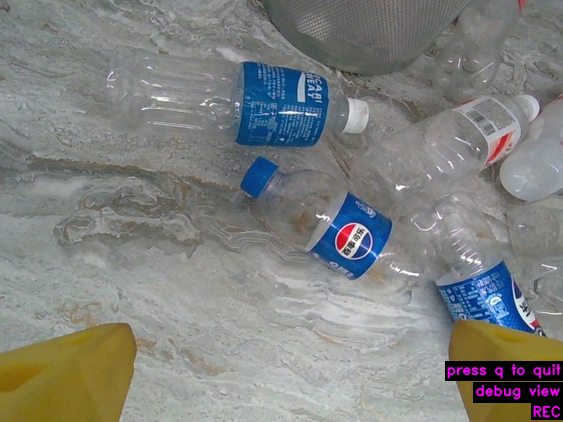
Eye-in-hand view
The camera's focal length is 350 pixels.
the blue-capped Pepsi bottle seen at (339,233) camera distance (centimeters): 24.5
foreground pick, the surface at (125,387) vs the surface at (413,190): surface at (125,387)
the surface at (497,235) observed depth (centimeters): 34.7
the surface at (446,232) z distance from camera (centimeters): 29.1
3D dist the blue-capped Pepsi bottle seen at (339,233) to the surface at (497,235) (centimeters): 20.5
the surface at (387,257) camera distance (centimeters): 24.9
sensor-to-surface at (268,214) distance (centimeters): 27.2
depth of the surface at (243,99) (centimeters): 25.9
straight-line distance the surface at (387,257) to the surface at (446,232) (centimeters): 7.7
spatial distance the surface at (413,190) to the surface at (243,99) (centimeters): 15.6
